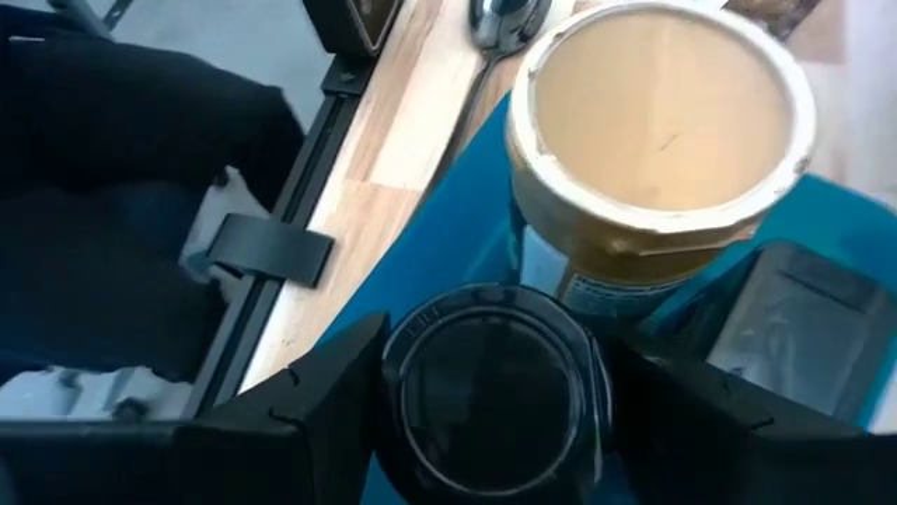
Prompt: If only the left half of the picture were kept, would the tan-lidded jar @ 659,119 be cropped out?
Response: yes

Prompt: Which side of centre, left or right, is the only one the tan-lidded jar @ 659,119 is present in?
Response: right

